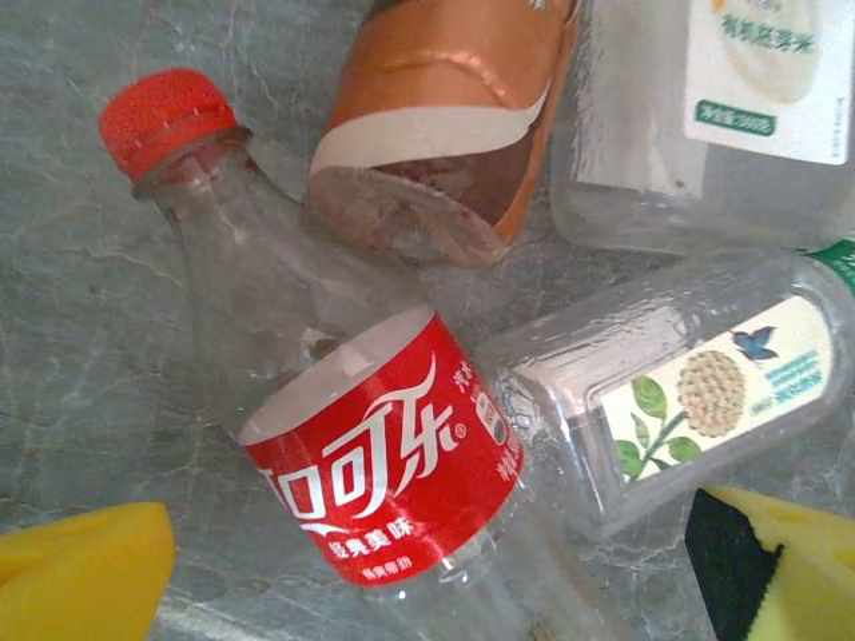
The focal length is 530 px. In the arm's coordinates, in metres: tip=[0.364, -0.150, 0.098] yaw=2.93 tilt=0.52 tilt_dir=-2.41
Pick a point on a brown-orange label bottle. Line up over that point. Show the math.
Brown-orange label bottle: at (442, 120)
Where the gripper would land: (396, 477)
Offset right in the image ≈ 0.011 m
Offset up in the image ≈ 0.078 m
Image right, in the arm's axes = (cos(yaw), sin(yaw)) = (cos(2.93), sin(2.93)) = (-0.978, 0.210)
Image up, in the arm's axes = (-sin(yaw), cos(yaw)) = (-0.210, -0.978)
Move = offset right · image right + offset up · image up = 0.011 · (-0.978, 0.210) + 0.078 · (-0.210, -0.978) = (-0.027, -0.074) m
Goal = tip + move = (0.364, -0.150) + (-0.027, -0.074) = (0.337, -0.224) m
Distance to move = √((-0.027)² + (-0.074)²) = 0.079 m
Lined up to begin with (within 0.02 m)? 0.079 ≥ 0.02, so no
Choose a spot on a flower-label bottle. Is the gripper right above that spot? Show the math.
Flower-label bottle: at (680, 401)
Where the gripper would land: (396, 477)
Offset right in the image ≈ 0.077 m
Offset up in the image ≈ 0.011 m
Image right, in the arm's axes = (cos(yaw), sin(yaw)) = (cos(2.93), sin(2.93)) = (-0.978, 0.210)
Image up, in the arm's axes = (-sin(yaw), cos(yaw)) = (-0.210, -0.978)
Move = offset right · image right + offset up · image up = 0.077 · (-0.978, 0.210) + 0.011 · (-0.210, -0.978) = (-0.078, 0.005) m
Goal = tip + move = (0.364, -0.150) + (-0.078, 0.005) = (0.286, -0.145) m
Distance to move = √((-0.078)² + 0.005²) = 0.078 m
Lined up (within 0.02 m)? 0.078 ≥ 0.02, so no
